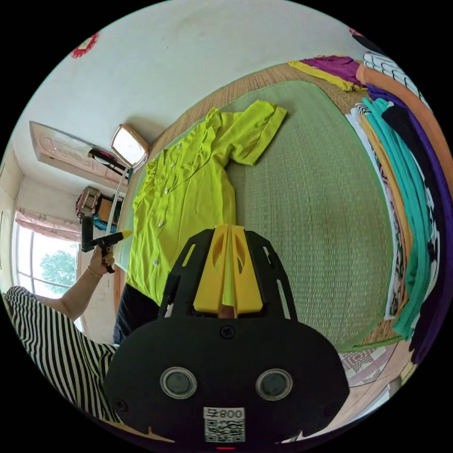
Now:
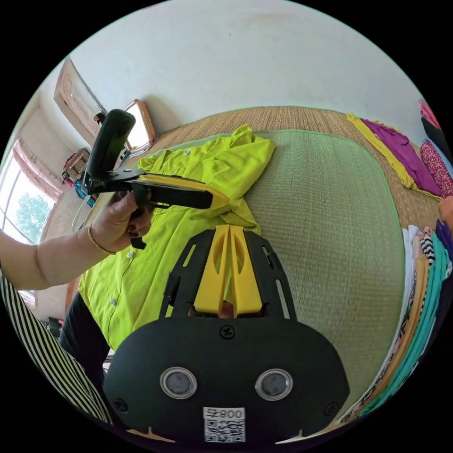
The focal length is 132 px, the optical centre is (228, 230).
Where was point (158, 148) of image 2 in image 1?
[156, 152]
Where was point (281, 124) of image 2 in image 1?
[237, 94]
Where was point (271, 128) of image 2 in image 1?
[231, 101]
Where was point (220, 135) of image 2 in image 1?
[198, 122]
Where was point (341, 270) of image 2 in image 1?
[293, 156]
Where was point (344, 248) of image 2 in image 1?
[291, 144]
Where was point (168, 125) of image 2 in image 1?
[155, 133]
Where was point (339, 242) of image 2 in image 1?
[286, 143]
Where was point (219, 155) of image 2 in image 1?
[200, 133]
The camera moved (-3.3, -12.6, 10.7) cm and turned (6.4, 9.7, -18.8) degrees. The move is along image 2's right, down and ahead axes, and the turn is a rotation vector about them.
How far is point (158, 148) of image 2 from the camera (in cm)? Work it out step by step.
Same point in image 1: (156, 152)
Lens distortion: too large to triangulate
Depth by eye ≈ 59.0 cm
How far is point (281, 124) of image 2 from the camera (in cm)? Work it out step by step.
Same point in image 1: (237, 94)
Lens distortion: too large to triangulate
Depth by eye ≈ 32.9 cm
